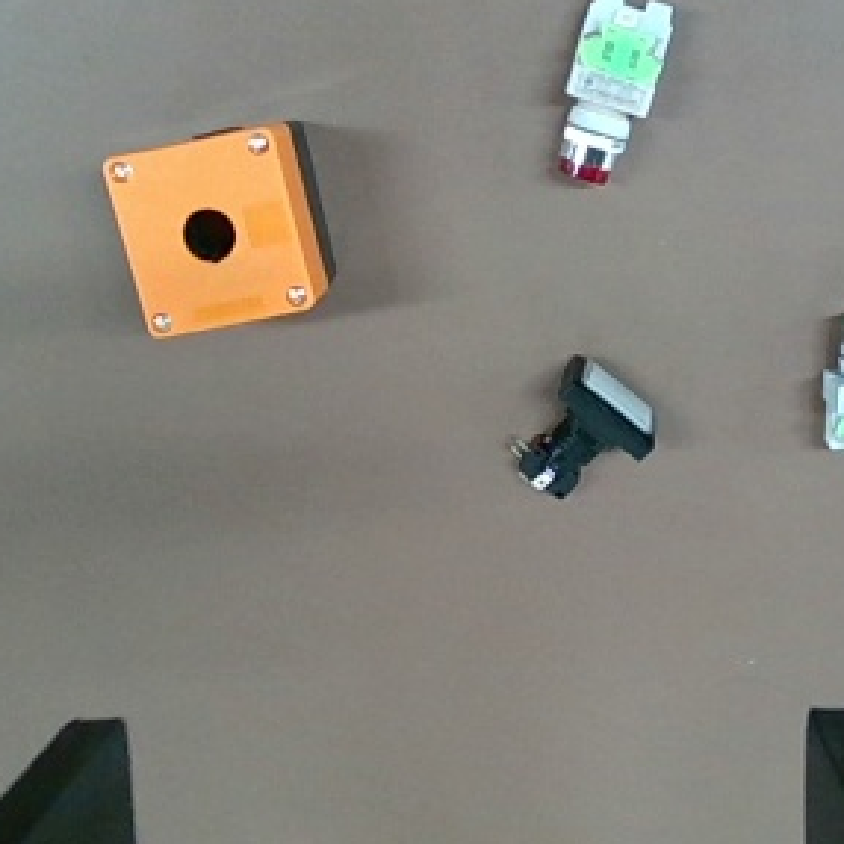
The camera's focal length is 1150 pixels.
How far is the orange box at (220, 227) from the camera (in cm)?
46.9
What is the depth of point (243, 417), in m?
0.550
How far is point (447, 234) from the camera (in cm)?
53.2
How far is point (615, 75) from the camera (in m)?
0.490
